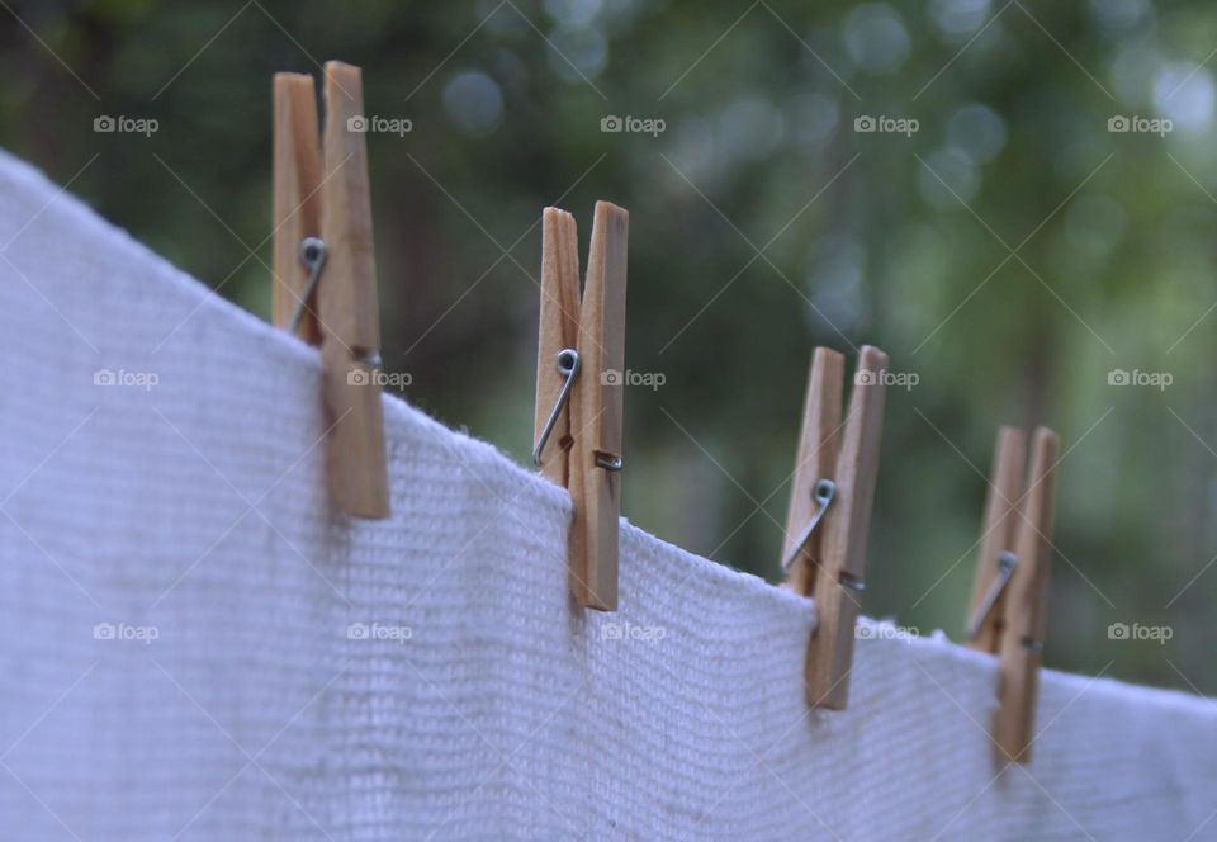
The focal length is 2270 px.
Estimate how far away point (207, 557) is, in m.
0.329
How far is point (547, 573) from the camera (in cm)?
40.1
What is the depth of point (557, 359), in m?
0.410
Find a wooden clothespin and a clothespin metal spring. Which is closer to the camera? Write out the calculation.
Wooden clothespin: pixel (334, 274), depth ≈ 35.5 cm
Clothespin metal spring: pixel (569, 373), depth ≈ 40.7 cm
Depths: 35.5 < 40.7
Closer: wooden clothespin
